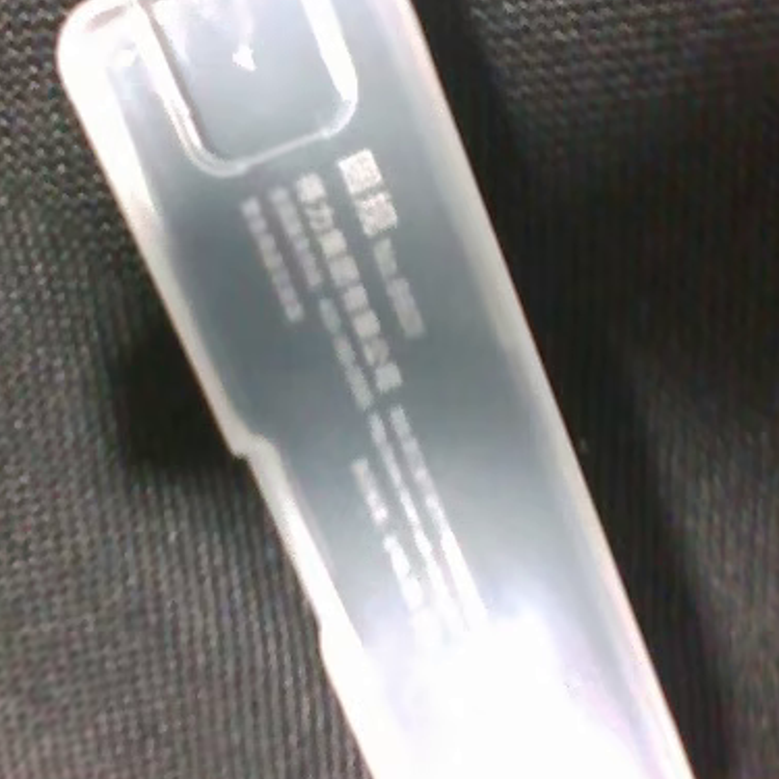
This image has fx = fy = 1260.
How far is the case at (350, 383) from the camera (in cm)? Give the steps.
Physical span ~ 3.3 cm
Edges: (221, 431), (525, 319)
Apparent span = sqrt((525 - 221)**2 + (431 - 319)**2) = 324 px
Distance from the camera = focal length * physical span / apparent span = 1260 * 3.3 / 324 = 12.8 cm
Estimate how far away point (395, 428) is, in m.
0.129
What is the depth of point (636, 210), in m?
0.136
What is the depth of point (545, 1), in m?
0.128
